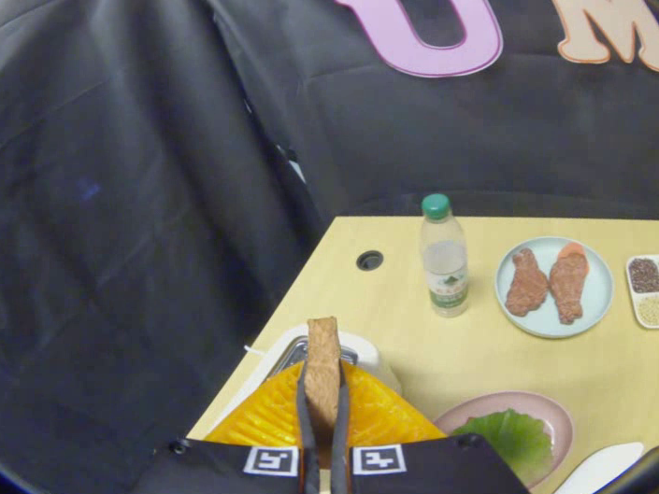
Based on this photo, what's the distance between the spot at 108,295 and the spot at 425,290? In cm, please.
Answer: approximately 58.2 centimetres
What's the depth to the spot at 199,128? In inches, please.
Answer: approximately 22.2 inches
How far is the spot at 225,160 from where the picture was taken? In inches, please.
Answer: approximately 24.5 inches
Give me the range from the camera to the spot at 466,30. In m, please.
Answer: approximately 0.361 metres
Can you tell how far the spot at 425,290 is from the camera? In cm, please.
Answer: approximately 48.6 centimetres
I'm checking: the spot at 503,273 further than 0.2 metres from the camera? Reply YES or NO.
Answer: YES
